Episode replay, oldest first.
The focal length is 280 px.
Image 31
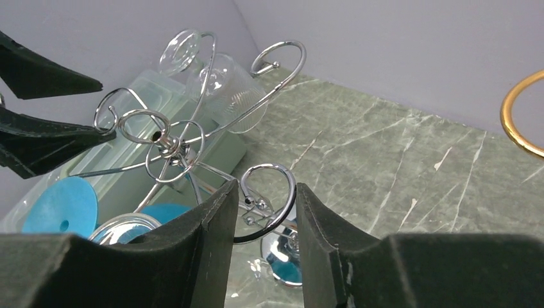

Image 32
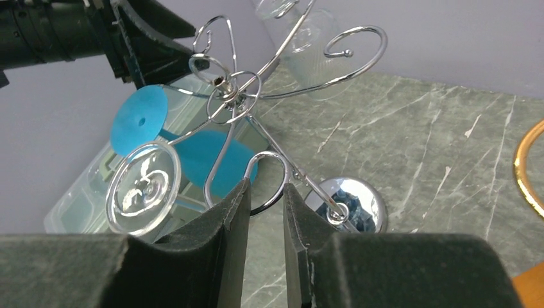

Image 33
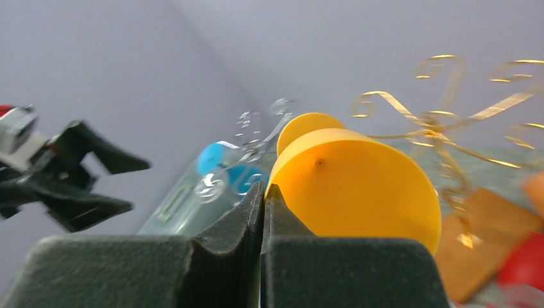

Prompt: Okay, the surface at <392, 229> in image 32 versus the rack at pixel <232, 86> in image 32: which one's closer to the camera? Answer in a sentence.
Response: Out of the surface at <392, 229> in image 32 and the rack at pixel <232, 86> in image 32, closest to the camera is the rack at pixel <232, 86> in image 32.

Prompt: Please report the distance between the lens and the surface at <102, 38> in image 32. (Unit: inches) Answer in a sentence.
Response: The distance from the camera to the surface at <102, 38> in image 32 is 10.1 inches.

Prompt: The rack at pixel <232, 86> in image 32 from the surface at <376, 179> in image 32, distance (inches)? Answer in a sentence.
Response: Going straight from the rack at pixel <232, 86> in image 32 to the surface at <376, 179> in image 32 covers 13.4 inches.

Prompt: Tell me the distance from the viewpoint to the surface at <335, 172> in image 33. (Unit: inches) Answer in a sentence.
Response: The distance from the camera to the surface at <335, 172> in image 33 is 6.2 inches.

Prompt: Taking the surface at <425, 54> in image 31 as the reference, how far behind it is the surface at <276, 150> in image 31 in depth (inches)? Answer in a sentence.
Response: Seen from the camera, the surface at <276, 150> in image 31 lies further off than the surface at <425, 54> in image 31 by about 7.1 inches.

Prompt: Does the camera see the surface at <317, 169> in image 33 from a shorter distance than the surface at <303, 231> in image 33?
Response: no

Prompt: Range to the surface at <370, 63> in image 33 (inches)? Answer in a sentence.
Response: The camera is separated from the surface at <370, 63> in image 33 by 25.1 inches.

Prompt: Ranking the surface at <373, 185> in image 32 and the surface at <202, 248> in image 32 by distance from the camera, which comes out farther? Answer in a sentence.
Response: Given the surface at <373, 185> in image 32 and the surface at <202, 248> in image 32, the farther one from the lens is the surface at <373, 185> in image 32.

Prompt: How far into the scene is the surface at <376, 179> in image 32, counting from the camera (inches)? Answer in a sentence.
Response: The range from the camera to the surface at <376, 179> in image 32 is 19.0 inches.

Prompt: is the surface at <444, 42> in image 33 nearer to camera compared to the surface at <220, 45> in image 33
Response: yes

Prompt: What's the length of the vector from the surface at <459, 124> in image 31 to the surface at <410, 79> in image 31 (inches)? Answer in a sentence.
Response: The surface at <459, 124> in image 31 and the surface at <410, 79> in image 31 are 4.4 inches apart.

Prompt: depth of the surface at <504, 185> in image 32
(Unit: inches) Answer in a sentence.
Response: The surface at <504, 185> in image 32 sits 15.3 inches from the camera.

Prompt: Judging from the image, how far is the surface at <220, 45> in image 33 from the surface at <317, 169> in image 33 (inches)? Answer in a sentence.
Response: A straight line from the surface at <220, 45> in image 33 to the surface at <317, 169> in image 33 would be 32.9 inches long.

